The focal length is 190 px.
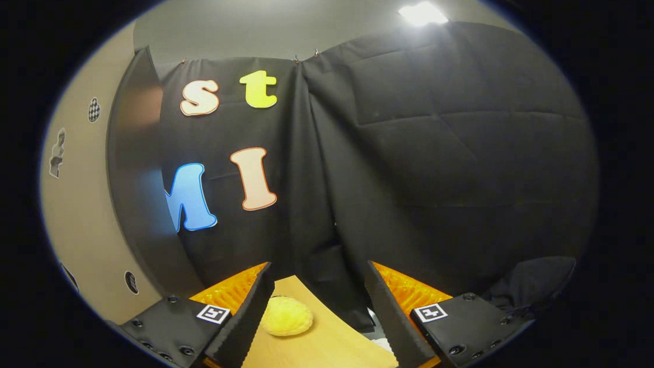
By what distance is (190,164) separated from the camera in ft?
1.916

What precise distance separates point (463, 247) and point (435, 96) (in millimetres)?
584

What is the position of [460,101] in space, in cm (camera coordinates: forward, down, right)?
(44.4, -31.2, 44.4)

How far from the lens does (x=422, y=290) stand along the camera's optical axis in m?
0.088

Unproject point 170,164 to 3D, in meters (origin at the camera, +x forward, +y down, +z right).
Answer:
(0.534, -0.092, -0.601)

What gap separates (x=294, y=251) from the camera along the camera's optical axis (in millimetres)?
862

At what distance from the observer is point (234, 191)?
707 mm

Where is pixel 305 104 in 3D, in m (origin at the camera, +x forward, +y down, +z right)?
(0.885, -0.471, -0.106)

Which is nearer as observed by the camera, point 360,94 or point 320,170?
point 360,94

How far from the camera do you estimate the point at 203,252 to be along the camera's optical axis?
1.948 ft

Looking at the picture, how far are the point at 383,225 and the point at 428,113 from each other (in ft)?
1.589

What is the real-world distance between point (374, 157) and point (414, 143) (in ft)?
0.533

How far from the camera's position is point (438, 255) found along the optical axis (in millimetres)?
531

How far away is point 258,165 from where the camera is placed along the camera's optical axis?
0.780 meters

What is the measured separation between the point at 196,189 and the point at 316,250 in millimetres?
629

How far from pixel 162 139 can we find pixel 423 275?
46.16 inches

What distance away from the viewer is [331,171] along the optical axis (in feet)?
2.607

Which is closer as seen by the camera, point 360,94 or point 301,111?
point 360,94

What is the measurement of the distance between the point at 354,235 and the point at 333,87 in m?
0.757

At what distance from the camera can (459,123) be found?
18.20 inches
